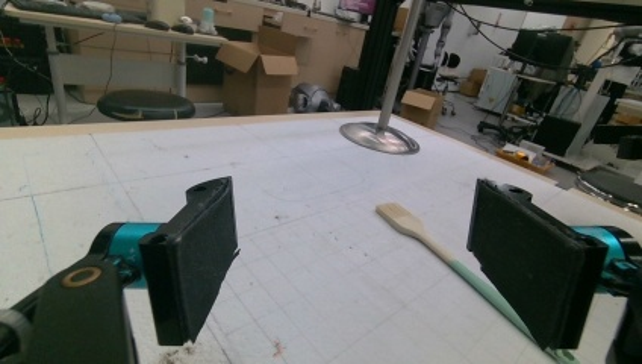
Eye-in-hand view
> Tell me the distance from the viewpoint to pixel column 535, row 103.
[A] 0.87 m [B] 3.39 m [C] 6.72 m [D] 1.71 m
B
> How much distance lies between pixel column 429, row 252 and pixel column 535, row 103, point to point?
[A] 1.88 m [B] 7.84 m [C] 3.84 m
C
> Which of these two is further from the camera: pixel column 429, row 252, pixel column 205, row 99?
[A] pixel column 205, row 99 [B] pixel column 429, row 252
A
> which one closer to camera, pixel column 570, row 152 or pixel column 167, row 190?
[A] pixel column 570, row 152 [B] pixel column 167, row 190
B
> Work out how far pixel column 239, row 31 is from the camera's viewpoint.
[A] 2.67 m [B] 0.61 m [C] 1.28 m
A
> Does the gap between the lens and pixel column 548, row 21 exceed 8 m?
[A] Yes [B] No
B
